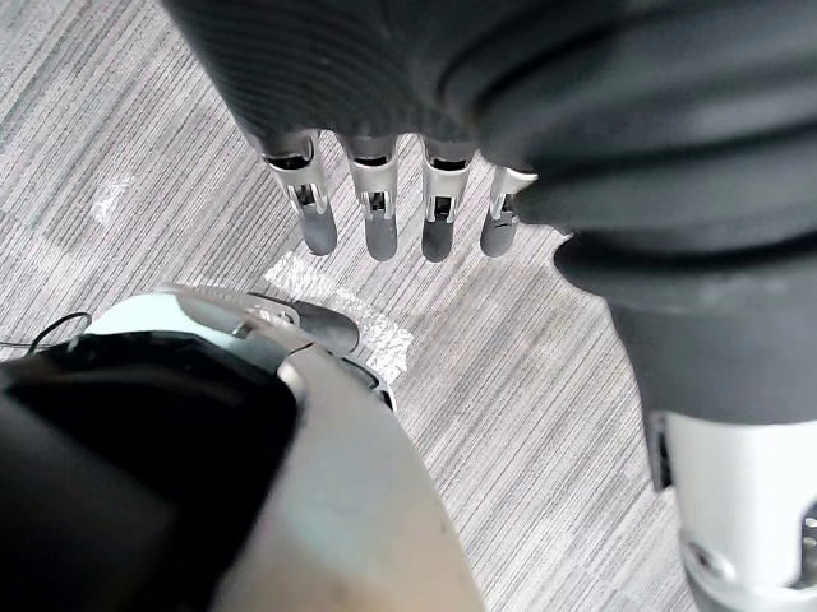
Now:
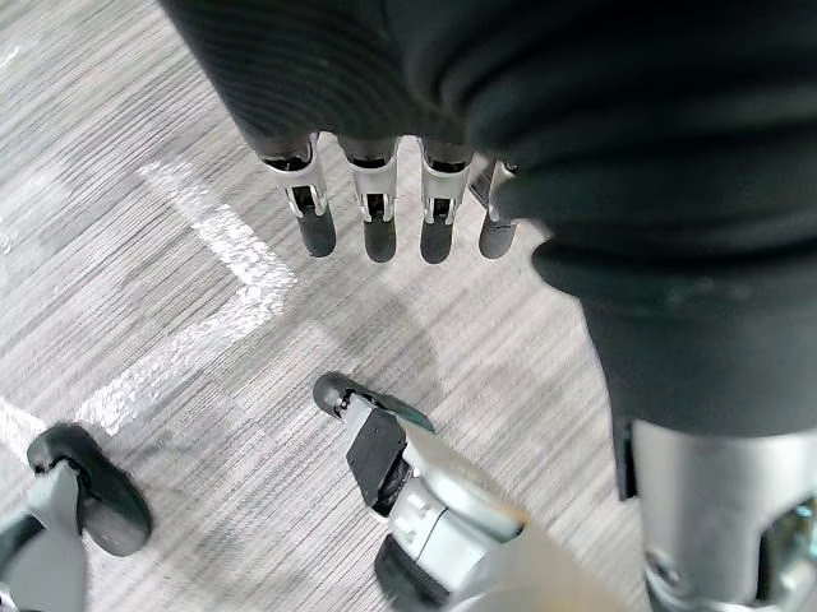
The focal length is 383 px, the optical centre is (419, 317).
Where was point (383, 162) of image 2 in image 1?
on the gripper
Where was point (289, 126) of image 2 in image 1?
on the gripper
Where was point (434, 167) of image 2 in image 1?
on the gripper
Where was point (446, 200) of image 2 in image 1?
on the gripper
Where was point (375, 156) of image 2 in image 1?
on the gripper
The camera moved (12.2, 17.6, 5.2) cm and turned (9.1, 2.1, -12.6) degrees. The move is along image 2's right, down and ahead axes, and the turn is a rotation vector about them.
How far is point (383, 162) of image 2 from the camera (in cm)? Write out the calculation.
Same point in image 1: it moves with the camera, so can't triangulate
Depth by eye ≈ 15.0 cm
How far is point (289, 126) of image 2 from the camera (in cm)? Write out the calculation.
Same point in image 1: it moves with the camera, so can't triangulate
Depth by eye ≈ 8.2 cm
